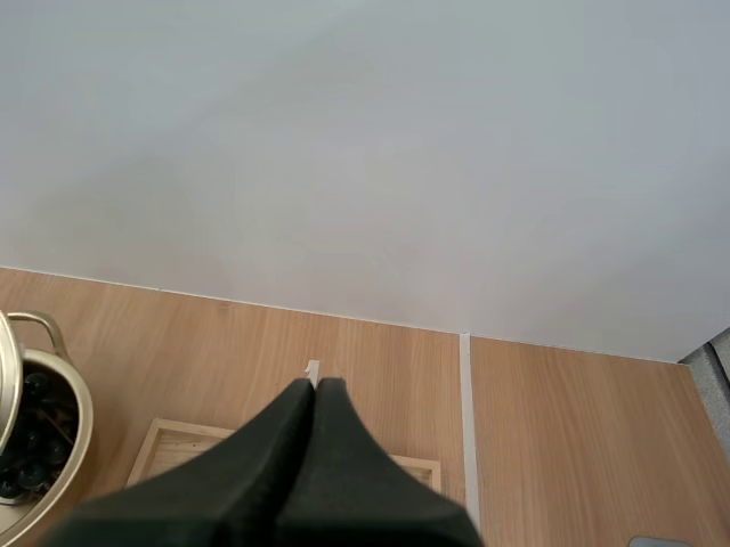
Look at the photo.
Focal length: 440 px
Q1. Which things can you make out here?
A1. A pot with a lid, dark round fruit, a wooden tray, tape, a gripper

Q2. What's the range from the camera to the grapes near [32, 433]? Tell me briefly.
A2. Roughly 0.336 m from the viewpoint.

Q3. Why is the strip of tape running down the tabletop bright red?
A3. It isn't red; the strip is white.

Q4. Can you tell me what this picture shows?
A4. A dark gripper reaches over a wood-grain table against a pale wall, with a shallow wooden tray beneath it and a lidded pot of dark round fruit at the left.

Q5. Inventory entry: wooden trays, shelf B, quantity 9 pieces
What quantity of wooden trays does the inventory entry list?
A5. 9 pieces

